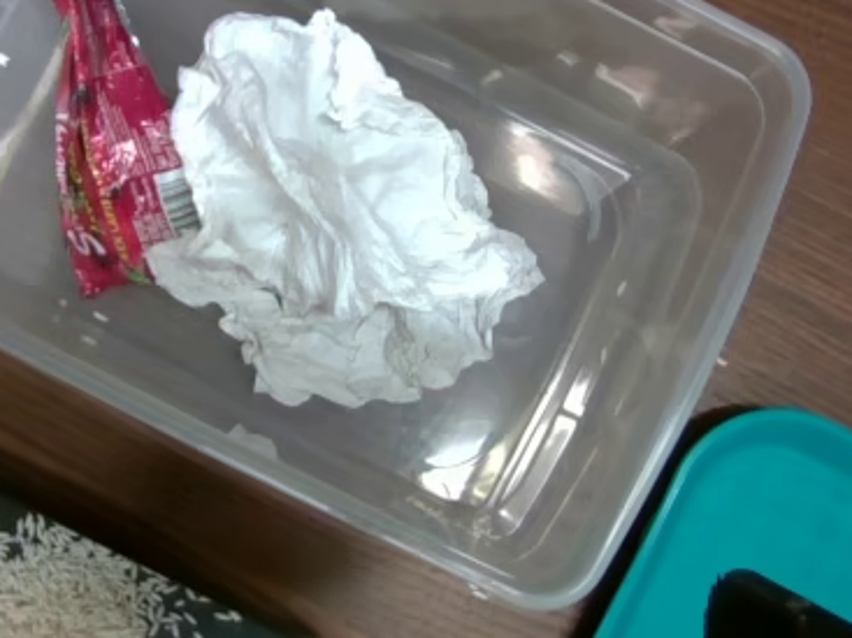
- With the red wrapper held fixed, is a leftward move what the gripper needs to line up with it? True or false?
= True.
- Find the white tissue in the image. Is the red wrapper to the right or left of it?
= left
